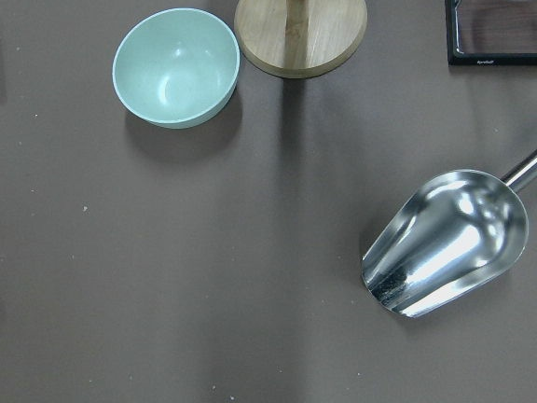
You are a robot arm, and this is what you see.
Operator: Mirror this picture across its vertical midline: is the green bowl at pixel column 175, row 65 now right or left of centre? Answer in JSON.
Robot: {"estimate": "right"}
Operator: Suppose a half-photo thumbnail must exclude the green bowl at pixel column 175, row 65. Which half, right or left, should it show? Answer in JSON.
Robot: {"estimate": "right"}
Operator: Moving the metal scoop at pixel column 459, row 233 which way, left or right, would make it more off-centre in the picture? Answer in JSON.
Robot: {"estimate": "right"}
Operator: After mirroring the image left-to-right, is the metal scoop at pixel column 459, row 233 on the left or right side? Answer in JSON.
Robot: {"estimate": "left"}
